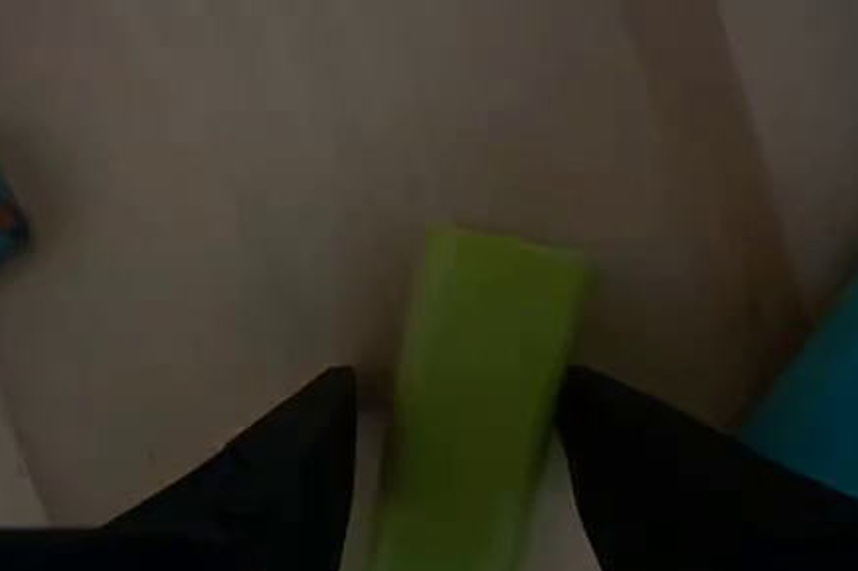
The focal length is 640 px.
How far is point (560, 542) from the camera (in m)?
0.106
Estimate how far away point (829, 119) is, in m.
0.095
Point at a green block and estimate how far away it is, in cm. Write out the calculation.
Pixel: (487, 336)
Edge pixels: (392, 424), (543, 457)
Apparent span = √((543 - 392)² + (457 - 424)²) = 155 px
Physical span ≈ 2.4 cm
Depth = focal length · physical span / apparent span = 640 · 2.4 / 155 = 9.9 cm
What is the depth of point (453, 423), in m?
0.098
